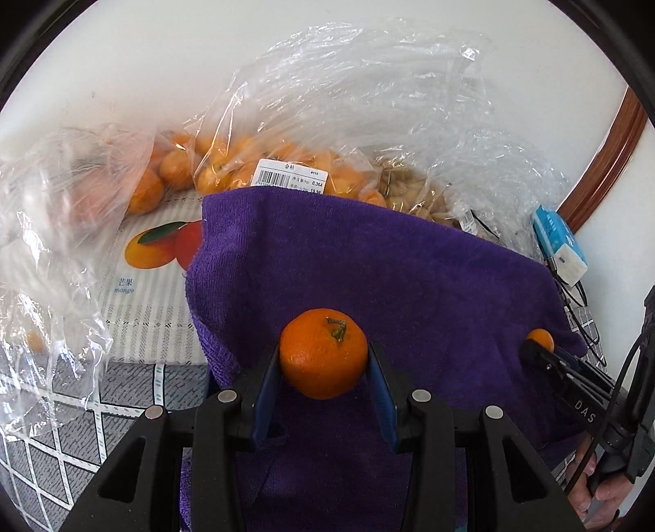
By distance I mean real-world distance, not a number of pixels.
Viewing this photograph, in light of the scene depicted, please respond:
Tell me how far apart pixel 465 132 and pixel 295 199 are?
0.690 ft

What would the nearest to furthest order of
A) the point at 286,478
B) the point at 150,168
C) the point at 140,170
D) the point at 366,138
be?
the point at 286,478 → the point at 140,170 → the point at 150,168 → the point at 366,138

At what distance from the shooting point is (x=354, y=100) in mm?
181

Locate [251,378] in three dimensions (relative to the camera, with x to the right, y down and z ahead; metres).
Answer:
(-0.026, 0.035, 0.085)

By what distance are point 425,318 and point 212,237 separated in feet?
0.488

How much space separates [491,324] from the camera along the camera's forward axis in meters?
0.180

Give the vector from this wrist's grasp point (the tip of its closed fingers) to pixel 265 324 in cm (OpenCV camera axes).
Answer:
(-3.1, -1.3, 0.2)

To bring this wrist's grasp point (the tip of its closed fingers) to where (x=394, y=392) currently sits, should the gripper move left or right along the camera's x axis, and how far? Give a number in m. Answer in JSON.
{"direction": "right", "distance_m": 0.025}

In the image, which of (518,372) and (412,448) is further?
(518,372)

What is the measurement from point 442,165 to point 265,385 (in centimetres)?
25.1

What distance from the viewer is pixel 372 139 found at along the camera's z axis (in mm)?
208

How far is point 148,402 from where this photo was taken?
0.317 ft

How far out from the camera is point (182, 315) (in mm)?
135

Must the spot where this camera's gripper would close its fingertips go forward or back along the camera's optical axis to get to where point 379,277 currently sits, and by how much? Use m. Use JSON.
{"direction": "forward", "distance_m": 0.046}

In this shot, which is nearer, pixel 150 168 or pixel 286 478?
pixel 286 478

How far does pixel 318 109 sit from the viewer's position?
18.1 cm

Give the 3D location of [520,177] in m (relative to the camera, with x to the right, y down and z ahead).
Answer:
(0.244, -0.132, 0.220)

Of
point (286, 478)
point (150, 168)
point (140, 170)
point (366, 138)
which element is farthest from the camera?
point (366, 138)

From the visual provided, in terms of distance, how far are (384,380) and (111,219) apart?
0.513ft

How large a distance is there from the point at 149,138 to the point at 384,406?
0.235 meters

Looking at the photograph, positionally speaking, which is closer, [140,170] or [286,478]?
[286,478]

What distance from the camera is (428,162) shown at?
8.56 inches

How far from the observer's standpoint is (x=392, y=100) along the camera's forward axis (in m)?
0.185

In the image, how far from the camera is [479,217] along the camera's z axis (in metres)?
0.214

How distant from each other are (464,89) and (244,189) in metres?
0.262

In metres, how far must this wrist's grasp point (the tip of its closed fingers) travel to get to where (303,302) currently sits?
0.033

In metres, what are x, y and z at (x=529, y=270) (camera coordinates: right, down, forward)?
(0.222, -0.015, 0.206)
